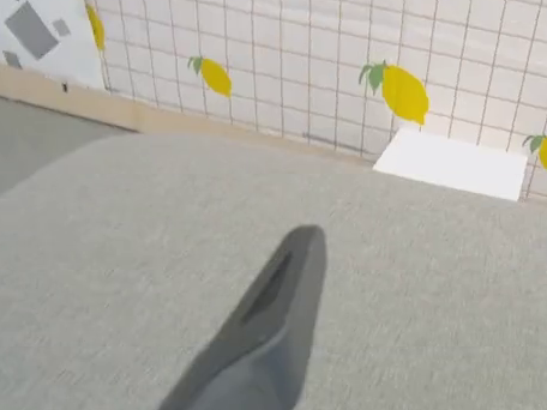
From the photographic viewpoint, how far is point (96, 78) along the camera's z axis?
1.158m

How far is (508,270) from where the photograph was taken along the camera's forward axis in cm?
33.9

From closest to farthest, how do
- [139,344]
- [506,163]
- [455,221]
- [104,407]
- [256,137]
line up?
[104,407] → [139,344] → [455,221] → [506,163] → [256,137]

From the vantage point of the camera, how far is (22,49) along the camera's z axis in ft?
3.921

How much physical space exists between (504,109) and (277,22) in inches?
14.98

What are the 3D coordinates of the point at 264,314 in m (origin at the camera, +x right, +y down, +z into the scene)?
(-0.001, 0.016, 0.088)

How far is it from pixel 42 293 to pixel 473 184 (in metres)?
0.613

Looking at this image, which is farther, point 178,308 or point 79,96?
point 79,96

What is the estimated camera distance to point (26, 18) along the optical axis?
1147 mm

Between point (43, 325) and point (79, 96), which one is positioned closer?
point (43, 325)

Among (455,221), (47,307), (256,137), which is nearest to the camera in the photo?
(47,307)

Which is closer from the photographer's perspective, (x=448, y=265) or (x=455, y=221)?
(x=448, y=265)

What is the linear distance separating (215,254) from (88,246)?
0.076m

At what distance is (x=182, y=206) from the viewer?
41.1 cm

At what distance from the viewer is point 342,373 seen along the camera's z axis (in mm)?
281

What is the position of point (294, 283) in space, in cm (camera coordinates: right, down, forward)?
(0.3, 1.2, 9.4)

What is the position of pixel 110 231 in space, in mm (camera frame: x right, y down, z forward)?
(-96, 16, 393)

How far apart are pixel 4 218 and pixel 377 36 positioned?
621 millimetres

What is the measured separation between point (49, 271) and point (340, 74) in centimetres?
66.5

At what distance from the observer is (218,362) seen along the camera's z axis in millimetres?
80

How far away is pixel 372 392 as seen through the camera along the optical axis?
270 millimetres

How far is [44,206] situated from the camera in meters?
0.426

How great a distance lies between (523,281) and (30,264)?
0.943 feet
